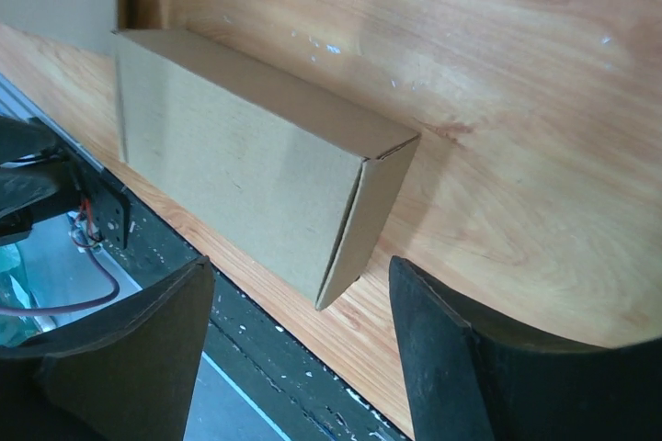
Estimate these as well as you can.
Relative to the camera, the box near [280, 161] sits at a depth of nineteen centimetres.
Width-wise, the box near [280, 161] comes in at ten centimetres.
